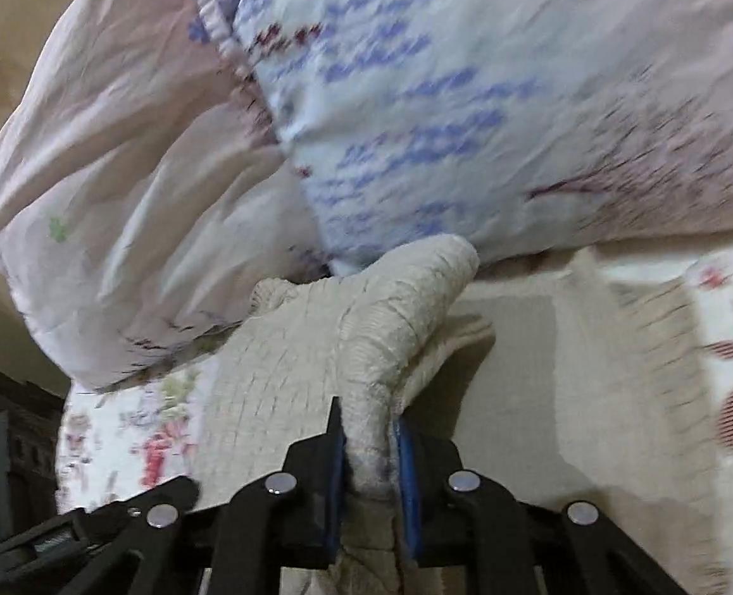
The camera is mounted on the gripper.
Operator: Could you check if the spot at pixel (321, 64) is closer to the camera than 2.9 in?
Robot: No.
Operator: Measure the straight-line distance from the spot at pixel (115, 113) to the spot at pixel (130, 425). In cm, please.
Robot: Approx. 39.4 cm.
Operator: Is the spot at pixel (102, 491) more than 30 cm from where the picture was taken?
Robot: Yes.
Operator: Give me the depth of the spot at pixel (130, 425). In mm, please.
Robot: Approx. 425 mm.
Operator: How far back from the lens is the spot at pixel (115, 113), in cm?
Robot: Approx. 20.2 cm.
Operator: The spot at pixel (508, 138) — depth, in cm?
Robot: Approx. 16.5 cm.
